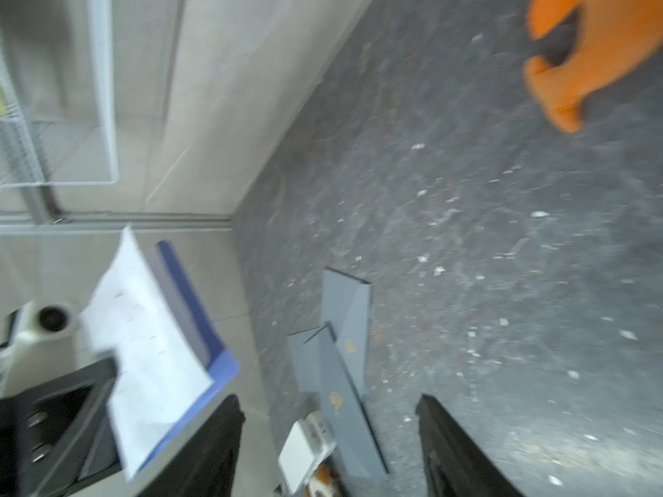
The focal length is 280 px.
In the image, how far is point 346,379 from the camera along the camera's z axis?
0.456 m

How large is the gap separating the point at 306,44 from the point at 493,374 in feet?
1.660

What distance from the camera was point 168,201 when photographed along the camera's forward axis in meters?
0.733

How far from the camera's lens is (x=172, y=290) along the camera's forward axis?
182mm

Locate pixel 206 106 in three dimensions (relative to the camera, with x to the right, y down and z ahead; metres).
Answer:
(-0.226, -0.239, 0.505)

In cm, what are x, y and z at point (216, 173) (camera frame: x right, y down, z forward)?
(-28.2, -17.2, 68.5)

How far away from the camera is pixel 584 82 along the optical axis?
0.680 ft

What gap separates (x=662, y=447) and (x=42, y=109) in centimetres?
79.2

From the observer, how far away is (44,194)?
0.582 m

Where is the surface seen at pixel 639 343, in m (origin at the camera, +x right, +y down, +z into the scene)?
(0.231, 0.066, 0.206)

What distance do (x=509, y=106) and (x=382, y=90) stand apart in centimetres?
16.9

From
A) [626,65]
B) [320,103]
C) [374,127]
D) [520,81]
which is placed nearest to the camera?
[626,65]

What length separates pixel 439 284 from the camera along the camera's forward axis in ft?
1.076

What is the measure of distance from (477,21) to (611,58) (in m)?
0.135

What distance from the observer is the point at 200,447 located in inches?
2.75

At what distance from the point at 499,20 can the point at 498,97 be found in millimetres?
67

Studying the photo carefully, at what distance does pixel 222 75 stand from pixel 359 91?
9.11 inches

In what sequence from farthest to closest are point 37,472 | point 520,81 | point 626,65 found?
point 520,81
point 626,65
point 37,472

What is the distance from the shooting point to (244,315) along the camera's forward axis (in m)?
0.842

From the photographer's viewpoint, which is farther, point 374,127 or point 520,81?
point 374,127

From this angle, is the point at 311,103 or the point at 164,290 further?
the point at 311,103

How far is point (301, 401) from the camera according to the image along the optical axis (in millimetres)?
583

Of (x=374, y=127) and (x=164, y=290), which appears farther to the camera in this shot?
(x=374, y=127)
